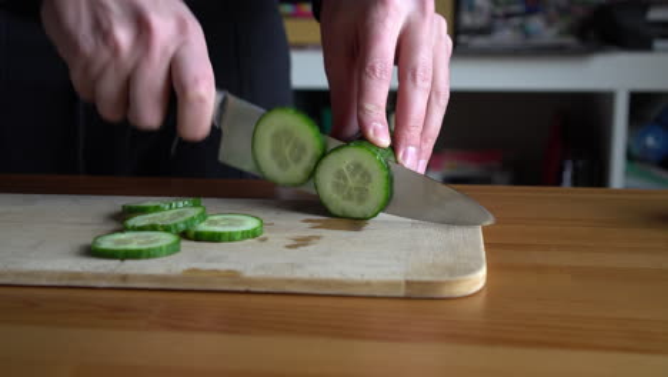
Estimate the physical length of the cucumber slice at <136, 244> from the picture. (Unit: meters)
I make the cucumber slice at <136, 244> about 0.05 meters.
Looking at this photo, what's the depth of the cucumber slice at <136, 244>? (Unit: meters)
About 0.64 meters.
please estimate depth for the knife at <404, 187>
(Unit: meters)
I'd estimate 0.71 meters.
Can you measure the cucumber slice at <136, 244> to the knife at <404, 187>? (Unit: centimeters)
approx 17 centimeters
